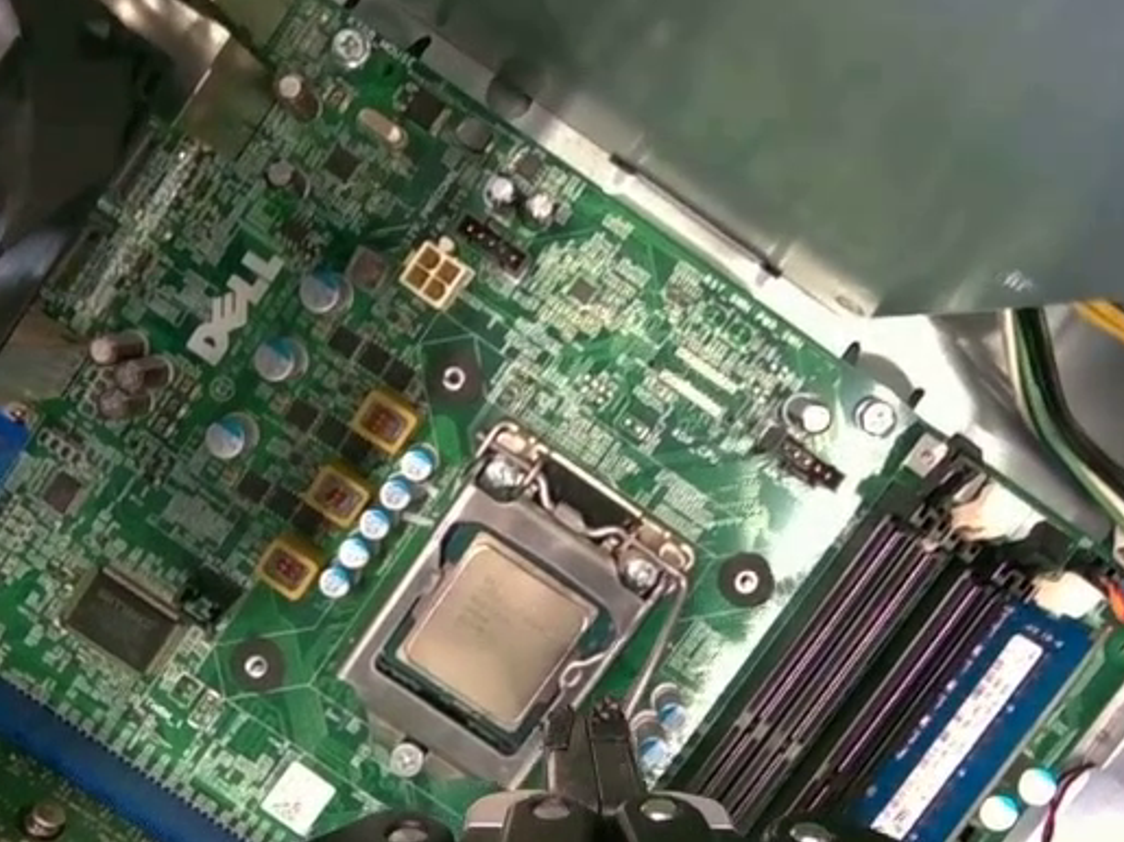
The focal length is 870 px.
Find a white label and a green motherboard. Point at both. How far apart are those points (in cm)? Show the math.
White label: pixel (302, 795), depth ≈ 18.8 cm
Green motherboard: pixel (369, 297), depth ≈ 18.1 cm
Offset in the image plane ≈ 10.9 cm
Depth offset = 18.8 - 18.1 = 0.7 cm
Total distance = sqrt(offset in the image plane^2 + depth offset^2) = sqrt(10.9^2 + 0.7^2) = 10.9 cm
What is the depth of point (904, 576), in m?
0.18
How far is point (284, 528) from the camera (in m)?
0.18
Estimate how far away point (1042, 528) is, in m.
0.17
